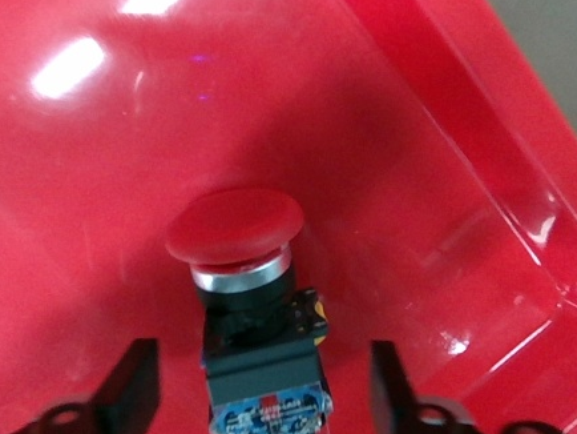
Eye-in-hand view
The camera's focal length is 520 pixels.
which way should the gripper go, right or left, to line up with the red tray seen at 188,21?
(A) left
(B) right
(A)
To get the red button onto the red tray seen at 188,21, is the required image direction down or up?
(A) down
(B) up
(B)
